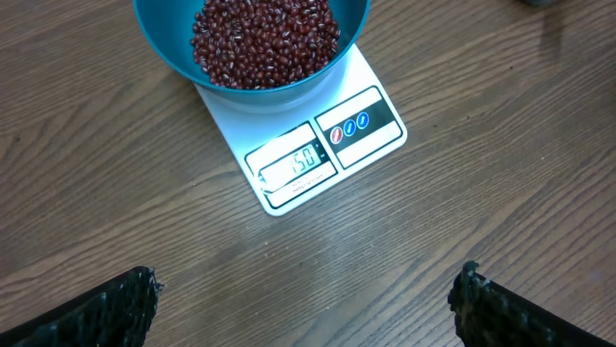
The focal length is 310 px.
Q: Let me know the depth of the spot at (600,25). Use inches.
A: About 13 inches.
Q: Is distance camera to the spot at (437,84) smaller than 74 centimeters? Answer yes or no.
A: Yes
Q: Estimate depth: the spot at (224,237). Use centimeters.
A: I'd say 29 centimeters.
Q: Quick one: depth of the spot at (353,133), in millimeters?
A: 292 millimeters.
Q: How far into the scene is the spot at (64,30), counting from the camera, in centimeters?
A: About 32 centimeters from the camera.
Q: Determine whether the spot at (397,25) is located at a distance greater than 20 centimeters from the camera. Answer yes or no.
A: Yes
